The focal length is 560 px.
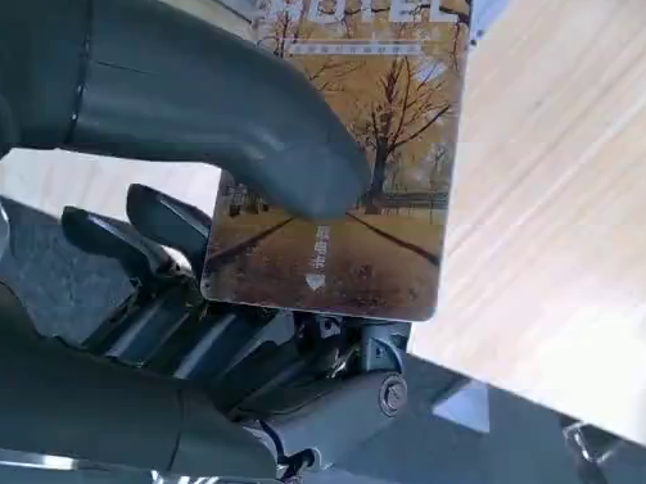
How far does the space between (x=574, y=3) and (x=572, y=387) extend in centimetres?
23.8

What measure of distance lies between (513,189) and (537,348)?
119 millimetres

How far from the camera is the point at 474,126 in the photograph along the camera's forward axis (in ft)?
0.716

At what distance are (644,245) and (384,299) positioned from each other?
215 millimetres

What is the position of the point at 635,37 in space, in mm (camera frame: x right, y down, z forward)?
(118, -77, 205)

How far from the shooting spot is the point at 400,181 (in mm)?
118

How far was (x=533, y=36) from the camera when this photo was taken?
0.658 feet

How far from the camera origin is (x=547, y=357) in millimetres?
316

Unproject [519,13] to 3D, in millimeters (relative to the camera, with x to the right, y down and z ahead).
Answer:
(69, -80, 195)

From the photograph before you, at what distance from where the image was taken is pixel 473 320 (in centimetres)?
28.5

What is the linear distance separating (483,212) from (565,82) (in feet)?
0.203

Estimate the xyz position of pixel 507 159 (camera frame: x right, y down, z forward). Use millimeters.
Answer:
(77, -34, 228)

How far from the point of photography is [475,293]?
0.893 ft

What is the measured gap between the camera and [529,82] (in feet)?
0.690

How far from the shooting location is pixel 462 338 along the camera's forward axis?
0.292m

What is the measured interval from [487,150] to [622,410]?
0.810 feet

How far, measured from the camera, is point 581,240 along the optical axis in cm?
26.1

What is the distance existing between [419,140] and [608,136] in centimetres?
14.8
